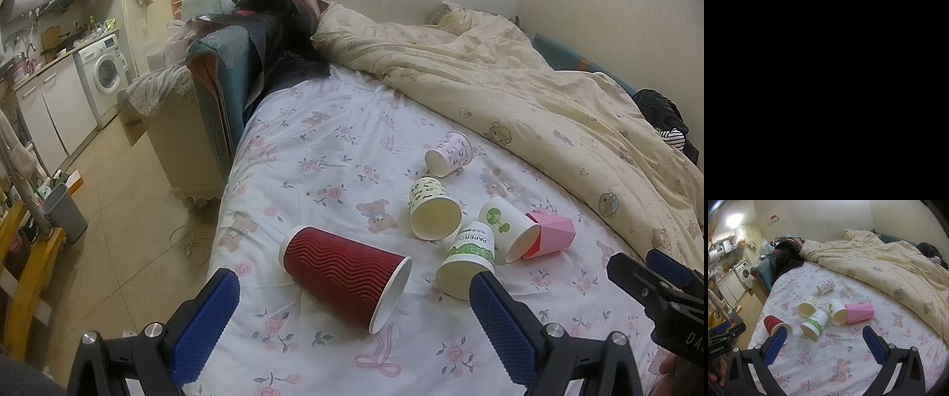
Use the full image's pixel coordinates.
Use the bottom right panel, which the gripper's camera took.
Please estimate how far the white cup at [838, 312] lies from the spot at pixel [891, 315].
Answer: 205 mm
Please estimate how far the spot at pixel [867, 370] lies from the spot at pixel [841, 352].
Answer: 99 mm
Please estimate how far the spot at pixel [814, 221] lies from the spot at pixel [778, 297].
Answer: 1450 mm
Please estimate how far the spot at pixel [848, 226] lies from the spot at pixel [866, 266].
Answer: 1312 mm
